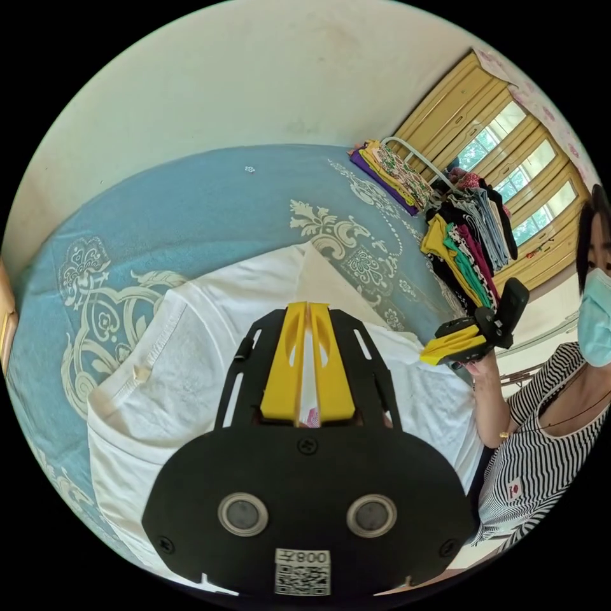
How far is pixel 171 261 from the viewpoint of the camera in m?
0.257

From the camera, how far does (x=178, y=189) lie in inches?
12.12

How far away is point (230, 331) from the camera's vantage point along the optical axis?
25.9cm

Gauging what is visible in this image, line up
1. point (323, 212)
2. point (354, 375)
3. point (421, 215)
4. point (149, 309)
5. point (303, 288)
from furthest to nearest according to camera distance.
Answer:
point (421, 215), point (323, 212), point (303, 288), point (149, 309), point (354, 375)

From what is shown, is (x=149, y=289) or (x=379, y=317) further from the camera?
(x=379, y=317)

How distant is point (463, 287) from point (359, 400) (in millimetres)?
876

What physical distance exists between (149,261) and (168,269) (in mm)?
45

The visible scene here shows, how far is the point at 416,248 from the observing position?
667 millimetres

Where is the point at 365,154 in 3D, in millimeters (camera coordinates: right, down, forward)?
(332, -885, 759)

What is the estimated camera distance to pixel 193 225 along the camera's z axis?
11.70 inches

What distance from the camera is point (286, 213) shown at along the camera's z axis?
0.413 meters

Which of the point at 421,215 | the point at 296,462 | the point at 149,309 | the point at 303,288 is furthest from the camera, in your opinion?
the point at 421,215

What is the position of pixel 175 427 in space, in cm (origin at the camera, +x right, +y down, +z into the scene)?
(-18.3, 16.4, 17.5)

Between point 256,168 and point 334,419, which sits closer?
point 334,419

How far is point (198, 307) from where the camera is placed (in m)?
0.244

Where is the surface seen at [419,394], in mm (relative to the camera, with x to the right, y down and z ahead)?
(288, 217, 371)

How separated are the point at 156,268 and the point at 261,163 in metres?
0.483

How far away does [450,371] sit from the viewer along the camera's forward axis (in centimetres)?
44.6

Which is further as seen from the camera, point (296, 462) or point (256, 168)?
point (256, 168)

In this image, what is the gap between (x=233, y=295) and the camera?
278 mm

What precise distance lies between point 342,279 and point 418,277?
376 millimetres

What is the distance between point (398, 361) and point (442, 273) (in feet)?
1.796

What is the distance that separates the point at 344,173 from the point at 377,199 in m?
0.200
